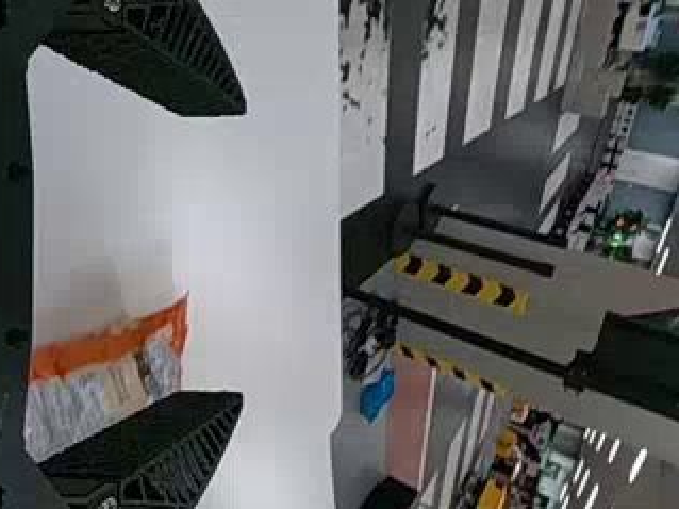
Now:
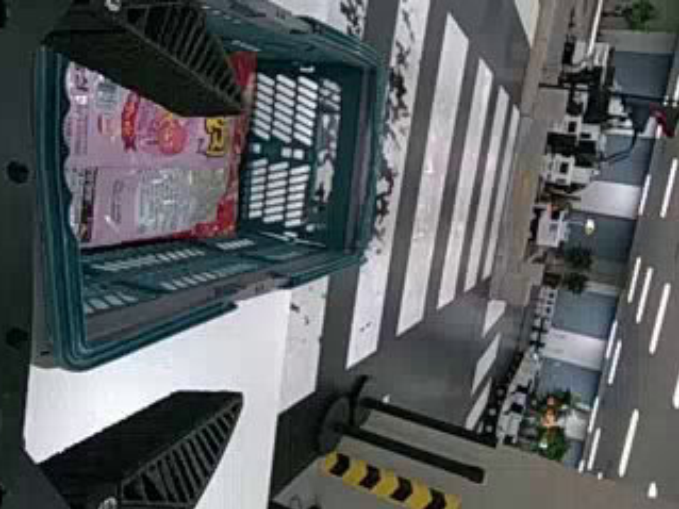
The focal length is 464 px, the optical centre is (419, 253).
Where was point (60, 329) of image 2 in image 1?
out of view
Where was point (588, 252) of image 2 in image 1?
[678, 59]
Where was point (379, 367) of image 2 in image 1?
[447, 177]
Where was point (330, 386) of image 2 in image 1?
[398, 192]
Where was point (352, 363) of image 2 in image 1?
[419, 169]
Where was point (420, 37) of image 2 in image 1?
out of view
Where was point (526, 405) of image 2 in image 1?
[594, 226]
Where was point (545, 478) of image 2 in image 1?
[615, 277]
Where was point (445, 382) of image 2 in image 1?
[513, 198]
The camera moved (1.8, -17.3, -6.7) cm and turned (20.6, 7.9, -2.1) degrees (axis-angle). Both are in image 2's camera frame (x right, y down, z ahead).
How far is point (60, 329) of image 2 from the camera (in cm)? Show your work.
Same point in image 1: out of view, so can't triangulate
Depth by eye ≈ 20.6 cm
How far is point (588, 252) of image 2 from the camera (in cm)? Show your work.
Same point in image 1: (678, 59)
Lens distortion: small
Corrected for the turn = (678, 59) rotated by (-20.6, -7.9, 2.1) degrees = (588, 249)
Shift in y = 249 − 252 = -3 px, too small to triangulate
Depth by eye ≈ 1431.2 cm
